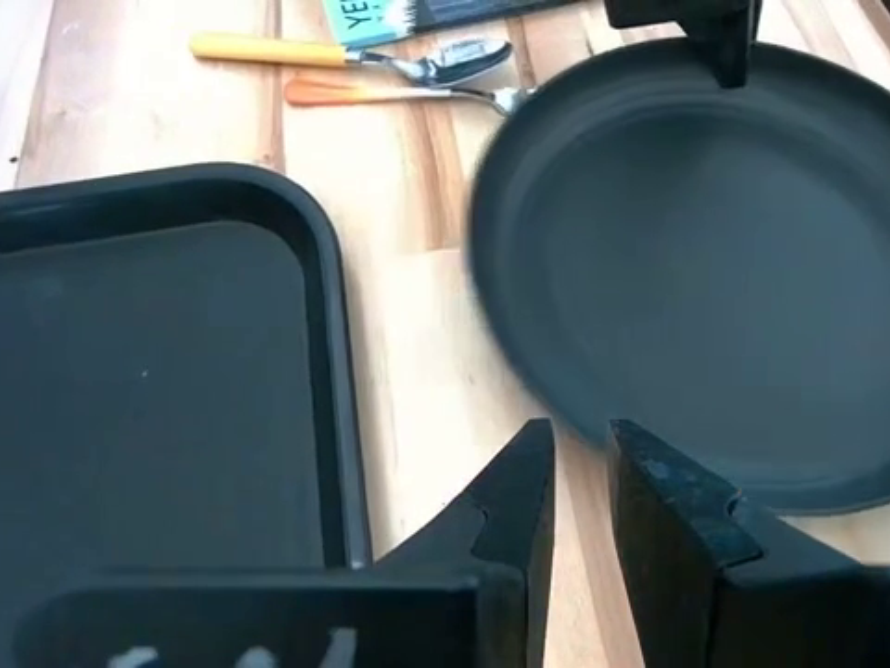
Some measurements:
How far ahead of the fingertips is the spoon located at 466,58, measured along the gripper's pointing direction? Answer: 29.6 cm.
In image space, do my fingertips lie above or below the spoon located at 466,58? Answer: Below.
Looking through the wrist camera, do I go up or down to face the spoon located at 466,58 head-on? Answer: Up.
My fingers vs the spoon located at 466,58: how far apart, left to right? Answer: 4.8 cm to the left.
